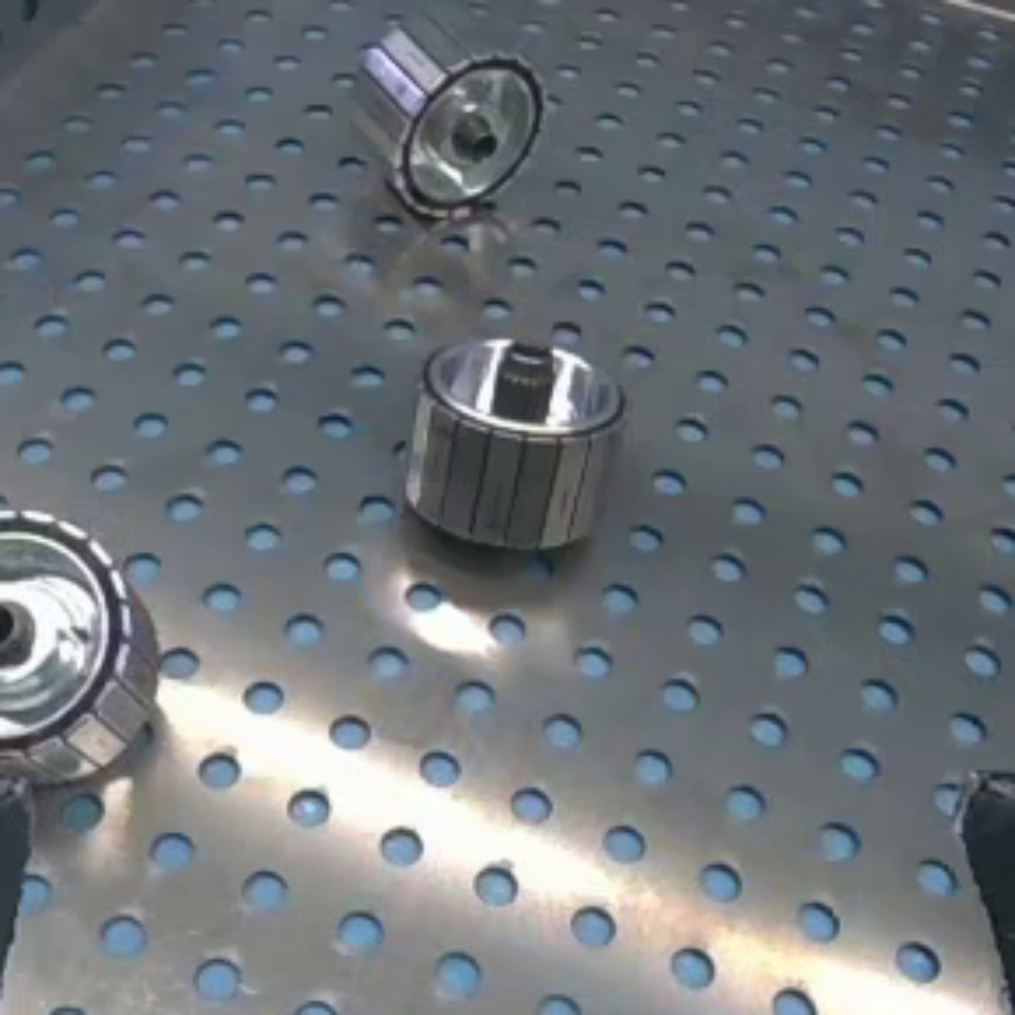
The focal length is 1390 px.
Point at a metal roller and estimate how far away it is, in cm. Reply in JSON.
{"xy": [516, 435], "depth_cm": 23.9}
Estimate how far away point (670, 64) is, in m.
0.371
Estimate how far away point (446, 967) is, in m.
0.217
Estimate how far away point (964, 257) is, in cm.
33.1
